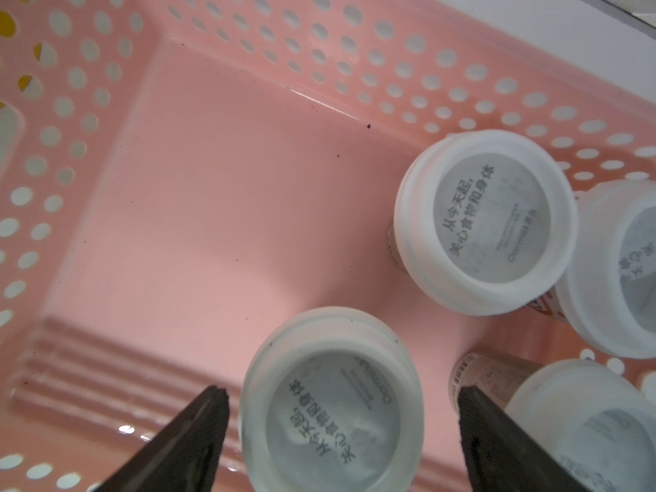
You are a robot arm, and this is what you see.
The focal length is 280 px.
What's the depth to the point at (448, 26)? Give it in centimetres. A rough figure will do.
Around 11 cm.
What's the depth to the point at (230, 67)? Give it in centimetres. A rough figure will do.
Around 18 cm.
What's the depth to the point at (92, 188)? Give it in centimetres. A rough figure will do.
Around 17 cm.
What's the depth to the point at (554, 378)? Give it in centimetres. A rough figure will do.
Around 11 cm.
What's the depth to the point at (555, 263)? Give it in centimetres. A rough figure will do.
Around 11 cm.
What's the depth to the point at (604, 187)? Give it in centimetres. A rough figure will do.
Around 12 cm.
